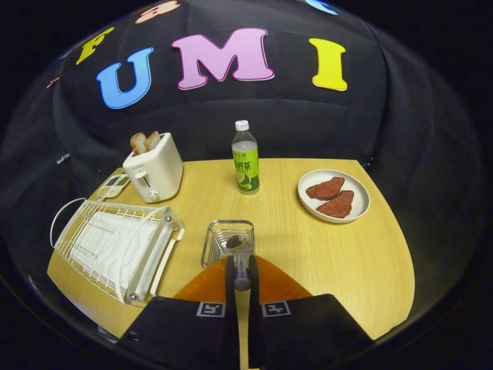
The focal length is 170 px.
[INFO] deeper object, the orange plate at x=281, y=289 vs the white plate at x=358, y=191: The white plate
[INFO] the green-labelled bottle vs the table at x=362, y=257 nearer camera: The table
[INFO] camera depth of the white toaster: 39.1cm
